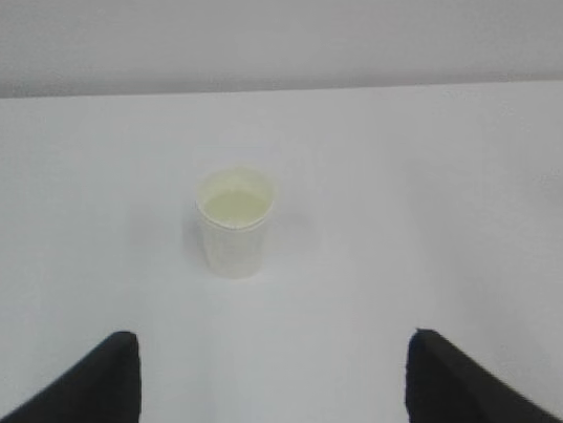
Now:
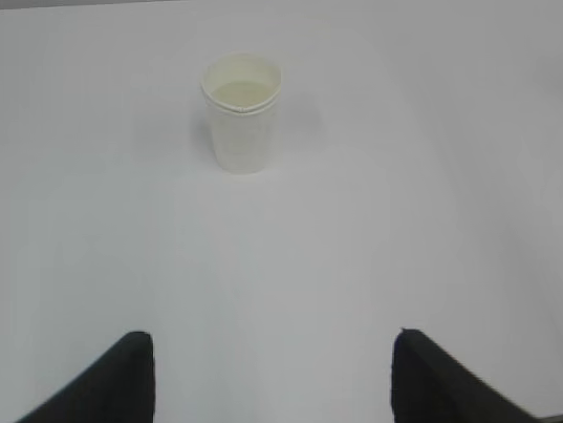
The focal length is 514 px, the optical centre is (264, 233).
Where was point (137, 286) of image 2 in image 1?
hidden
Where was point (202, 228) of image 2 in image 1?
[191, 341]
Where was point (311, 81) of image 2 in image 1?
[304, 178]
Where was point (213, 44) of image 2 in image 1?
[207, 138]
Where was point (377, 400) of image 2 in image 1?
out of view
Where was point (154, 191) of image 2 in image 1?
[143, 298]
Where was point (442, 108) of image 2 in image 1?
[432, 210]
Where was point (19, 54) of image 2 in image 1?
[13, 145]
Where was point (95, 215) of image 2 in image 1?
[82, 326]
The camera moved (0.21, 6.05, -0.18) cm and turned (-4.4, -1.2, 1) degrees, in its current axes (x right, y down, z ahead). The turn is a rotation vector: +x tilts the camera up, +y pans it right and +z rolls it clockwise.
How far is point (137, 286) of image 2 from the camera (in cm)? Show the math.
Match in image 1: hidden, so can't triangulate
Depth by eye: about 39.7 cm
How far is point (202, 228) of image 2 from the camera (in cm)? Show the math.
Match in image 1: (191, 341)
Lens distortion: small
Corrected for the turn = (191, 341) rotated by (4.4, 1.2, -1) degrees = (204, 301)
Disparity in y = 301 - 228 = 73 px
Pixels from centre = 301 - 233 = 68 px
Depth = (focal length * move down - pixels from centre * move ahead) / disparity = (514 * 6.05 - 68 * (-0.18)) / 73 = (3109.7 - (-12.24)) / 73 = 3121.94 / 73 = 42.8 cm
